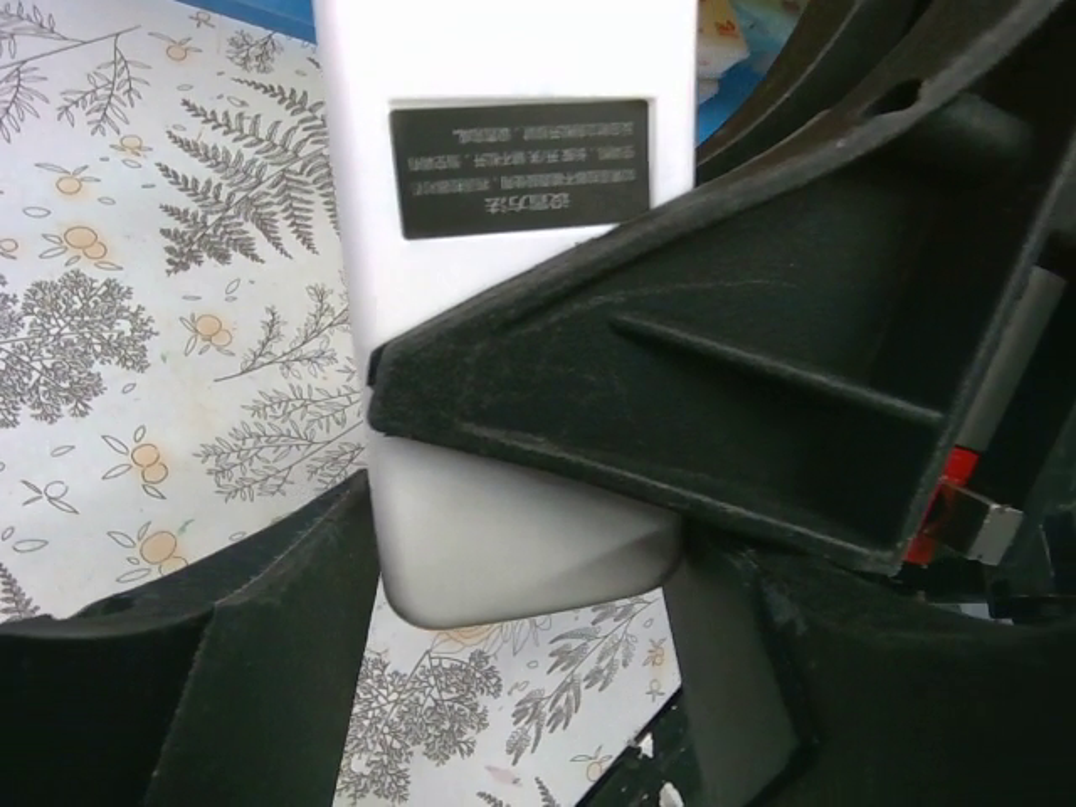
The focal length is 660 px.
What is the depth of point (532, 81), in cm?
8.8
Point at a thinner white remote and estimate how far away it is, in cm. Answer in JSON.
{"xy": [501, 130], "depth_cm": 8.9}
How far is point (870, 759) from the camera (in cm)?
6.1
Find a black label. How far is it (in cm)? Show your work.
Position in the image: (535, 167)
Endpoints: (398, 174), (648, 163)
Apparent span = √((648 - 398)² + (174 - 163)²) = 250 px
Real span ≈ 3.5 cm
Depth = focal length · real span / apparent span = 660 · 3.5 / 250 = 9.2 cm
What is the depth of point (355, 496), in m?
0.126
